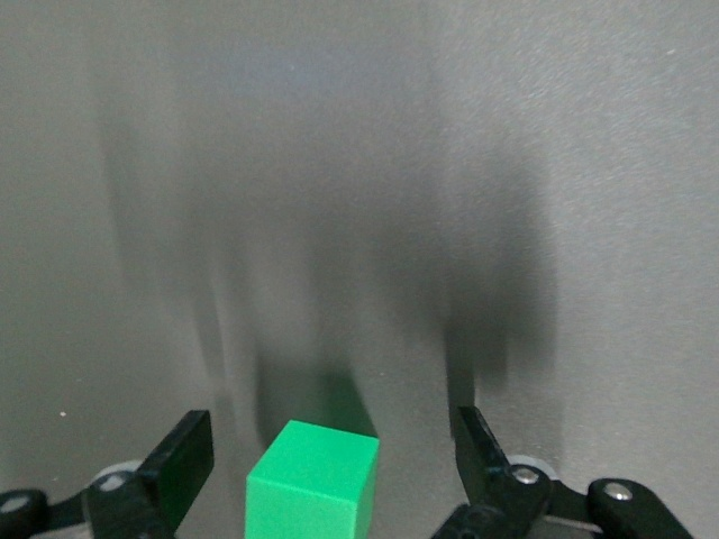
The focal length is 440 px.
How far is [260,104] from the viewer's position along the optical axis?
0.466 ft

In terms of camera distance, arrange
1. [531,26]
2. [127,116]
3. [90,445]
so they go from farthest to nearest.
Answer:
[90,445]
[127,116]
[531,26]

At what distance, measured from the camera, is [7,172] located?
0.170 meters

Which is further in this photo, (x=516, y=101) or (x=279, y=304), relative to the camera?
(x=279, y=304)

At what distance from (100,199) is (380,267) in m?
0.110

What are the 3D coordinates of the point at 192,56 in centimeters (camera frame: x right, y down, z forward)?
(-5.7, -7.3, 14.4)

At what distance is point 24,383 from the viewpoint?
0.189 m

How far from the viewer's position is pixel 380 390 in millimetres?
151

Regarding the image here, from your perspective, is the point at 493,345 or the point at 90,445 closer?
the point at 493,345

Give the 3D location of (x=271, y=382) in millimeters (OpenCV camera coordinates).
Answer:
(-34, 40, 161)

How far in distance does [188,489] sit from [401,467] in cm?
7.1

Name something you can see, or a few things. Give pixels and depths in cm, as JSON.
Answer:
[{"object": "green cube", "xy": [312, 490], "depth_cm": 12.7}]

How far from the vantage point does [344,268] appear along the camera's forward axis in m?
0.146

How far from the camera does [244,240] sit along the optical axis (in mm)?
152

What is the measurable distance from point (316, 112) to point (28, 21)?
0.113m

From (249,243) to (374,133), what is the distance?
0.057 m

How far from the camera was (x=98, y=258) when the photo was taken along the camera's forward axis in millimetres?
168

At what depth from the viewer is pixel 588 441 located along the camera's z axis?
0.452 feet
